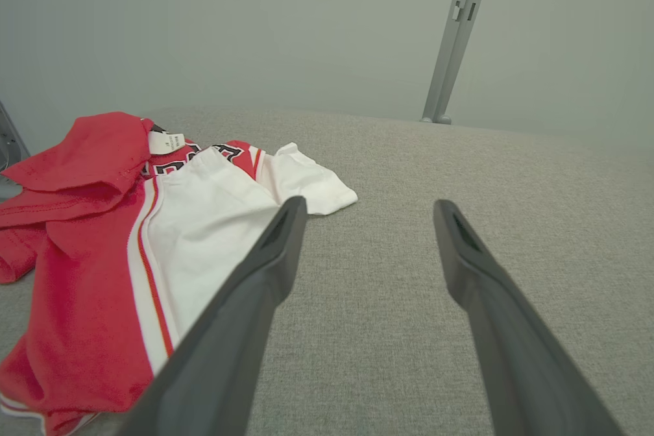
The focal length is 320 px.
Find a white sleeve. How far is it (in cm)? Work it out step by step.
Pixel: (292, 175)
Edge pixels: (263, 156), (336, 210)
Span in the image = √((336 - 263)² + (210 - 156)²) = 91 px
Actual span ≈ 8.8 cm
Distance from the camera = focal length × actual span / span in the image = 320 × 8.8 / 91 = 30.9 cm
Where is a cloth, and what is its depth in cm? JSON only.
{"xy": [136, 245], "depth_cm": 20.9}
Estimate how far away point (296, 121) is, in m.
0.428
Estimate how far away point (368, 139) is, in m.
0.403
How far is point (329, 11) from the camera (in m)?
0.621
